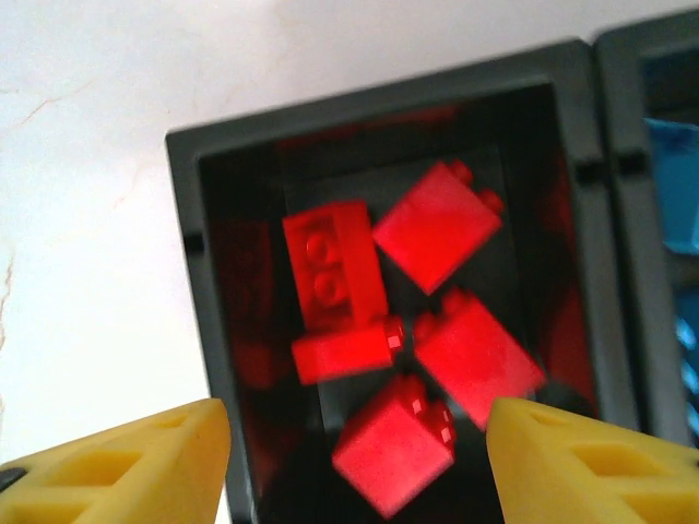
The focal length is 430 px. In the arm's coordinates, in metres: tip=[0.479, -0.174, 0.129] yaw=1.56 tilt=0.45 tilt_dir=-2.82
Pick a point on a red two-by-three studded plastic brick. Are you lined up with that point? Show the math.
Red two-by-three studded plastic brick: pixel (464, 348)
Spot straight below the gripper: (386, 347)
Offset right in the image: about 0.029 m
Offset up in the image: about 0.000 m
Image right, in the arm's axes = (cos(yaw), sin(yaw)) = (cos(1.56), sin(1.56)) = (0.011, 1.000)
Image up, in the arm's axes = (-sin(yaw), cos(yaw)) = (-1.000, 0.011)
Move = offset right * image right + offset up * image up = 0.029 * (0.011, 1.000) + 0.000 * (-1.000, 0.011) = (0.000, 0.029) m
Target = tip + move = (0.479, -0.174) + (0.000, 0.029) = (0.479, -0.145) m
Distance to move = sqrt(0.000^2 + 0.029^2) = 0.029 m
Lined up (within 0.02 m)? 0.029 >= 0.02, so no
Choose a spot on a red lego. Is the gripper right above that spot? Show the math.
Red lego: pixel (440, 223)
Spot straight below the gripper: (386, 347)
Offset right in the image: about 0.020 m
Offset up in the image: about 0.047 m
Image right, in the arm's axes = (cos(yaw), sin(yaw)) = (cos(1.56), sin(1.56)) = (0.011, 1.000)
Image up, in the arm's axes = (-sin(yaw), cos(yaw)) = (-1.000, 0.011)
Move = offset right * image right + offset up * image up = 0.020 * (0.011, 1.000) + 0.047 * (-1.000, 0.011) = (-0.047, 0.021) m
Target = tip + move = (0.479, -0.174) + (-0.047, 0.021) = (0.432, -0.153) m
Distance to move = sqrt((-0.047)^2 + 0.021^2) = 0.051 m
Lined up (within 0.02 m)? 0.051 >= 0.02, so no
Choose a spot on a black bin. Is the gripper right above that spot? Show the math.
Black bin: pixel (516, 115)
Spot straight below the gripper: (386, 347)
Offset right in the image: about 0.044 m
Offset up in the image: about 0.079 m
Image right, in the arm's axes = (cos(yaw), sin(yaw)) = (cos(1.56), sin(1.56)) = (0.011, 1.000)
Image up, in the arm's axes = (-sin(yaw), cos(yaw)) = (-1.000, 0.011)
Move = offset right * image right + offset up * image up = 0.044 * (0.011, 1.000) + 0.079 * (-1.000, 0.011) = (-0.079, 0.045) m
Target = tip + move = (0.479, -0.174) + (-0.079, 0.045) = (0.400, -0.129) m
Distance to move = sqrt((-0.079)^2 + 0.045^2) = 0.091 m
Lined up (within 0.02 m)? 0.091 >= 0.02, so no
